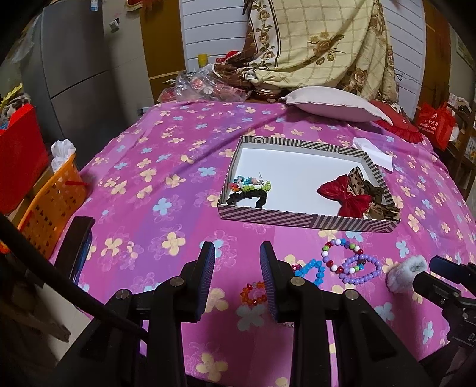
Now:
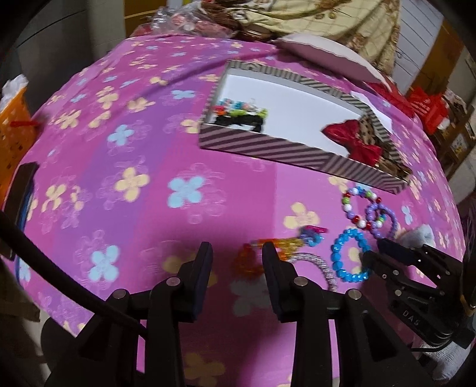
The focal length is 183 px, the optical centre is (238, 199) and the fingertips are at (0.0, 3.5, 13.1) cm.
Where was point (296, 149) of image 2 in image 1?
[288, 216]
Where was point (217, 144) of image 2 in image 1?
[232, 216]
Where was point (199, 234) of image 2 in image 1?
[218, 277]
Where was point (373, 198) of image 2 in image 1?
[355, 249]
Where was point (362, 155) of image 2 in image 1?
[351, 206]
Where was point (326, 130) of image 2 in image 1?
[321, 190]
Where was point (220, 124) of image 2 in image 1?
[233, 202]
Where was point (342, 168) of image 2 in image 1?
[328, 223]
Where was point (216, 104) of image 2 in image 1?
[231, 182]
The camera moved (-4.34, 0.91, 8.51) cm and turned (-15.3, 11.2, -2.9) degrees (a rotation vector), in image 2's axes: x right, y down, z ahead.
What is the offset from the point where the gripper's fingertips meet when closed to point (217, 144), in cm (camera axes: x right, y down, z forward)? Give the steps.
Same point in image 1: (232, 216)
Lens distortion: small
With the camera's turn undone = (232, 216) rotated by (15.3, -11.2, 2.9) degrees = (195, 165)
Parallax in x = 195 − 217 = -22 px
Pixels from centre = 195 − 238 = -43 px
Depth = (focal length × move right − pixels from centre × move ahead) / parallax = (183 × (-4.34) − (-43) × 8.51) / (-22) = (-794.22 − (-365.93)) / (-22) = -428.29 / (-22) = 19.5 cm
Right of the camera ≈ -2.3 cm
Down from the camera ≈ -6.1 cm
From the fingertips = (right, down, depth) − fingertips = (-2.3, -6.1, 19.5) − (0.0, 3.5, 13.1) = (-2.3, -9.6, 6.4) cm
Would the fingertips close on that exact spot? no
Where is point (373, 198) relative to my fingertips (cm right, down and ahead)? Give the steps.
Same point in image 1: (355, 249)
Lens distortion: too large to triangulate
Depth by eye ≈ 20.6 cm
Right of the camera ≈ 19.0 cm
Down from the camera ≈ -0.3 cm
From the fingertips = (right, down, depth) − fingertips = (19.0, -0.3, 20.6) − (0.0, 3.5, 13.1) = (19.0, -3.8, 7.5) cm
Would the fingertips close on that exact spot? no
